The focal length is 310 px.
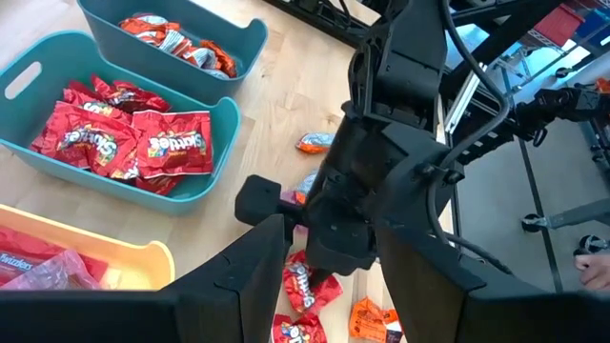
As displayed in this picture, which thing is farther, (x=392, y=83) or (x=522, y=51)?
(x=522, y=51)

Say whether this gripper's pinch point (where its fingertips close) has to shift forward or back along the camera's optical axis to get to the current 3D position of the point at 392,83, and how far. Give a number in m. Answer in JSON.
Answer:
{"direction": "forward", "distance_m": 0.141}

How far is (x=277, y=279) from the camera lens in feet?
0.30

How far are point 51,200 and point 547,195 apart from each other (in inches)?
123.86

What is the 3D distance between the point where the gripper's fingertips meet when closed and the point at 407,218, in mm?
129

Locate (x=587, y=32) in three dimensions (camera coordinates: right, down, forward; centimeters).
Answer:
(266.3, -135.2, 291.5)

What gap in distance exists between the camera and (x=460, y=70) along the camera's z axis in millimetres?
666

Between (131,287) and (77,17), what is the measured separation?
0.37 metres

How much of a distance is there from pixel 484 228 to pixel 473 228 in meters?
0.11

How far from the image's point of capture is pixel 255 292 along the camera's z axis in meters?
0.07

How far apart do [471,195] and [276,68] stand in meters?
2.00

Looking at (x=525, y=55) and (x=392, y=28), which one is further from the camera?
(x=525, y=55)

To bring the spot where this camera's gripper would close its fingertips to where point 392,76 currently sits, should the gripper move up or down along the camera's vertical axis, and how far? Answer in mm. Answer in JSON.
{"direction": "up", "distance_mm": 99}

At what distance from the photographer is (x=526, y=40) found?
281.2 centimetres

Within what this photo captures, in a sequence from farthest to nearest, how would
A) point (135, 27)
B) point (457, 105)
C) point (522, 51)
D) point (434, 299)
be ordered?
point (522, 51), point (457, 105), point (135, 27), point (434, 299)

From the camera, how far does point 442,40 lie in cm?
25.7

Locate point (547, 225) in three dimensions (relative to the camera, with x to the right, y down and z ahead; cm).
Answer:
(169.7, 35.6, 216.1)

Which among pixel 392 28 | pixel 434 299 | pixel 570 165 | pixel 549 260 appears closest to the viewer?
pixel 434 299

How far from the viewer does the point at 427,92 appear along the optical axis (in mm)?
258

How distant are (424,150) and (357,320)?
24.6 cm

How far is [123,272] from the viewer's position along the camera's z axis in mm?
301

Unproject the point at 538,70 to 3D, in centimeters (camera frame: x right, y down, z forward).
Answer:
(248.3, -111.6, 327.8)

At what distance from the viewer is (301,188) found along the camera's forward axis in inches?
16.63

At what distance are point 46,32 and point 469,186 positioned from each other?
2.29 m

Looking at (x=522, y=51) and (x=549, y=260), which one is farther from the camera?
(x=522, y=51)

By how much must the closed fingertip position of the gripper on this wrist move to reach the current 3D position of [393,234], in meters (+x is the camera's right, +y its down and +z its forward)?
(0.015, -0.001, -0.019)

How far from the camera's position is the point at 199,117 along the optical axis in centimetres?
35.6
